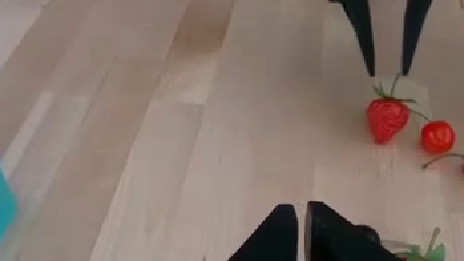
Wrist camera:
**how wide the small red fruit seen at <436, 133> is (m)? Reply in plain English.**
Close to 0.025 m.

